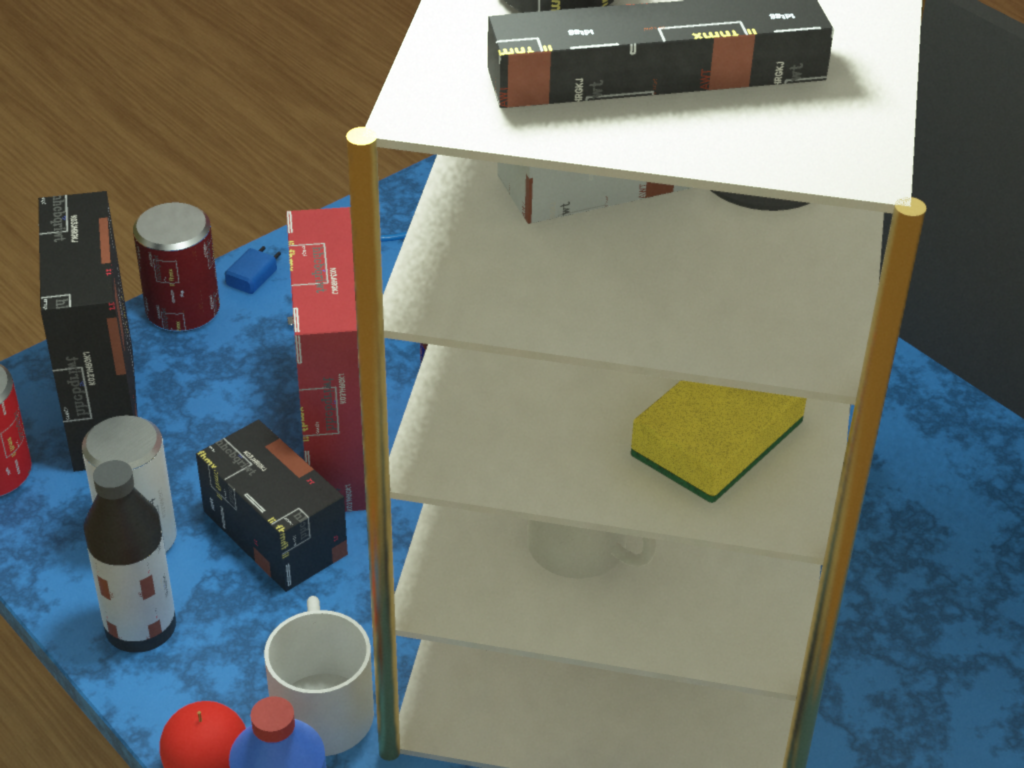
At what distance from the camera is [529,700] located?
146.9 cm

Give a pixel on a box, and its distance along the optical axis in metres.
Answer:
[327, 347], 1.493 metres

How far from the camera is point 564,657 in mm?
1318

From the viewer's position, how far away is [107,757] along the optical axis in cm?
234.5

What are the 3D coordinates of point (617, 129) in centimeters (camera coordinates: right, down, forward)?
(6.1, -14.7, 105.0)

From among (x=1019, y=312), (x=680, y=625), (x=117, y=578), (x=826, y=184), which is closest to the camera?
(x=826, y=184)

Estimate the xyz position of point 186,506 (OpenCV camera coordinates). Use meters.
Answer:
(-0.292, 0.110, 1.629)

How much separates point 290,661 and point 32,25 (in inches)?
98.31

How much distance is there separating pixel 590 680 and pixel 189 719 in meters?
0.326

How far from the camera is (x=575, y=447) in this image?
1.271m

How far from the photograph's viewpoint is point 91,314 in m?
1.541

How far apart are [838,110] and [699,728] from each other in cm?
58.2

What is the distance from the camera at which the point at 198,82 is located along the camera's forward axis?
3498 millimetres

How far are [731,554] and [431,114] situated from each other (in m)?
0.493

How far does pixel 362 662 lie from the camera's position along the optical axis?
1.450m

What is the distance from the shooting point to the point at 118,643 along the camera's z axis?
1503 mm

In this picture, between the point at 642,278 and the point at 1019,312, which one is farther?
the point at 1019,312

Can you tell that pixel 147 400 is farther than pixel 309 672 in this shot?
Yes
